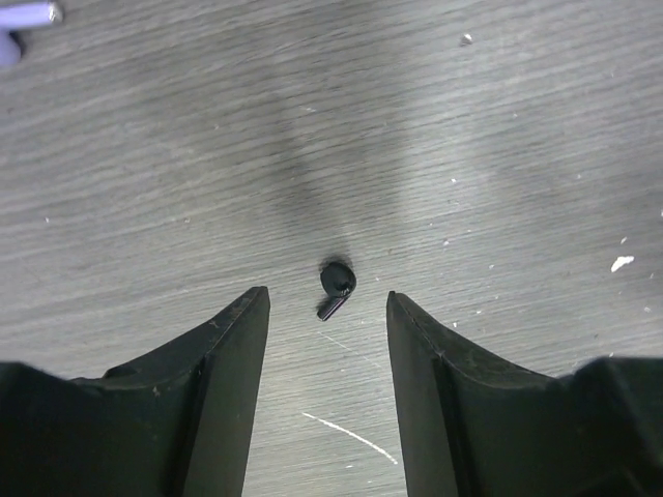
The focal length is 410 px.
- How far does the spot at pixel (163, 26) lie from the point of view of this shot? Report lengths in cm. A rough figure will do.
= 14
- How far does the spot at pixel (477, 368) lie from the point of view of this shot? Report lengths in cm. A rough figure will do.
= 8
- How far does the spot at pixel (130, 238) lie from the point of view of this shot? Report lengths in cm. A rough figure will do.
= 17
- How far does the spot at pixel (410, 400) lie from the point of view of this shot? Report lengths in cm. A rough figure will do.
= 10
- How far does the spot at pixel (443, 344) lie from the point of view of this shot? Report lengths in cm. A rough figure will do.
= 9
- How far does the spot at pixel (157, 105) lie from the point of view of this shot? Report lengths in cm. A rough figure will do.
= 15
